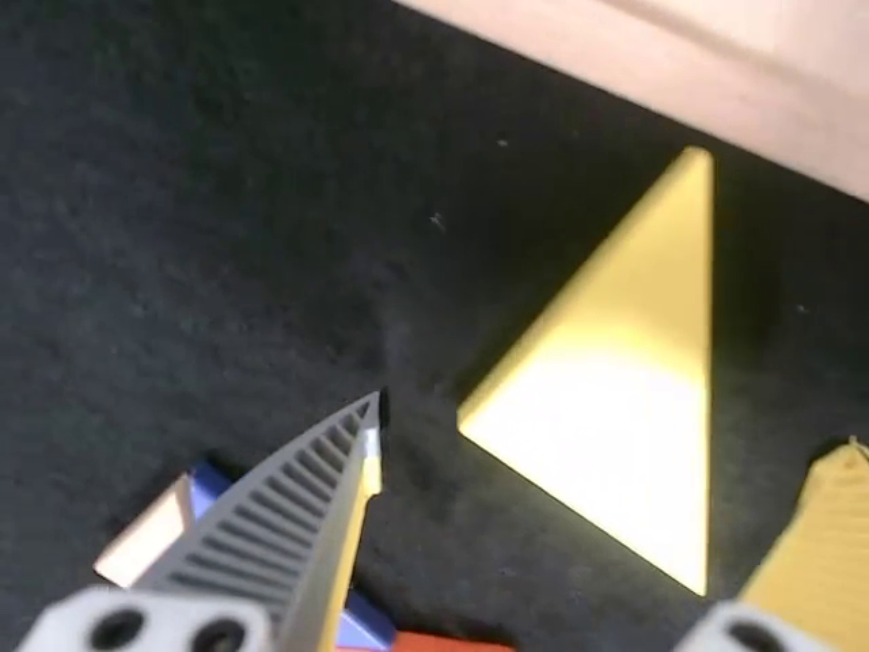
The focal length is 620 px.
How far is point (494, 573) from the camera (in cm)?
14.8
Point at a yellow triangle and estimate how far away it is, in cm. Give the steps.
Location: (619, 326)
Edge pixels: (494, 368), (710, 370)
Size in the image = √((710 − 494)² + (370 − 368)²) = 216 px
Actual size ≈ 4.1 cm
Depth = focal length × actual size ÷ size in the image = 620 × 4.1 ÷ 216 = 11.8 cm
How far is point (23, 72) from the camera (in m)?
0.108
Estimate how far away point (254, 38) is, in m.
0.103
